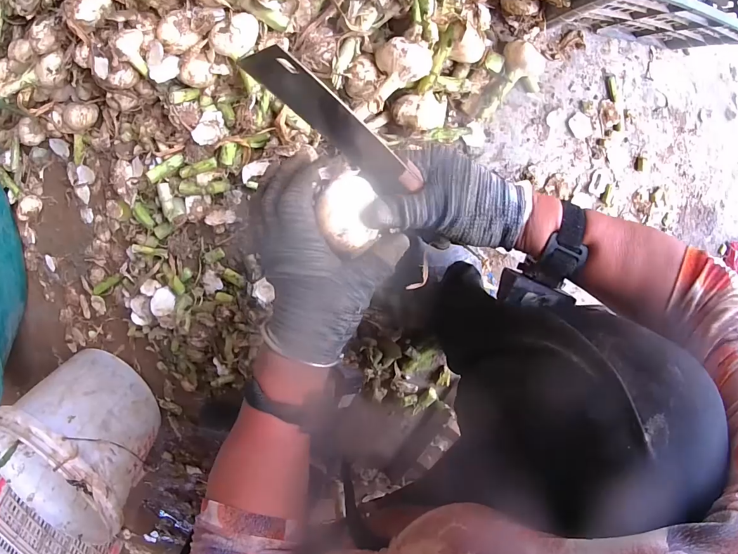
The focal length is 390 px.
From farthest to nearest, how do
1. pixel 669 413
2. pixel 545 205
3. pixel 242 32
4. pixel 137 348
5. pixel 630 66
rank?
pixel 137 348 > pixel 630 66 > pixel 242 32 > pixel 545 205 > pixel 669 413

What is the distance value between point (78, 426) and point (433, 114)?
2.051ft

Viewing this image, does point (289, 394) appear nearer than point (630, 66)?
Yes

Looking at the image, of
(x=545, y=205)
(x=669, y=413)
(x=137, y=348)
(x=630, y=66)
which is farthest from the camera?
(x=137, y=348)

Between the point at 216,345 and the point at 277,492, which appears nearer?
the point at 277,492

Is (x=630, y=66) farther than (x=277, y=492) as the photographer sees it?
Yes

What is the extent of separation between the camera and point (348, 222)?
0.916 feet

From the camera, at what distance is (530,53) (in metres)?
0.391

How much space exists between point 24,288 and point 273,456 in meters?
0.567

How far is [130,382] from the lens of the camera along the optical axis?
54.2 centimetres

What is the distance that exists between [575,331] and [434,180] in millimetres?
152

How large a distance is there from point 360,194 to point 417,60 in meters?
0.190

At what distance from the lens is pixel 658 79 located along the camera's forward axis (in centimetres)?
43.9

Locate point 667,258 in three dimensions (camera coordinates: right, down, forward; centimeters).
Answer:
(23.2, -1.6, 23.8)

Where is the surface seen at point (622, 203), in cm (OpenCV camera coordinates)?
(40.1, -11.9, 51.7)

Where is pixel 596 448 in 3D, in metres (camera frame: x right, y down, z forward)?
(0.104, 0.077, 0.142)

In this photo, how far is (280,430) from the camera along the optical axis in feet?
0.928

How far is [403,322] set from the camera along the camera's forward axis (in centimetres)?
54.3

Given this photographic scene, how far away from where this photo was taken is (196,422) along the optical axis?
2.028 feet

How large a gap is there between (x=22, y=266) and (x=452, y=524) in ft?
2.314

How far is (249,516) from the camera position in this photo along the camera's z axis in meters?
0.250

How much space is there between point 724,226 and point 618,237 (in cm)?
60.6

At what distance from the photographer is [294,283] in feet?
0.921
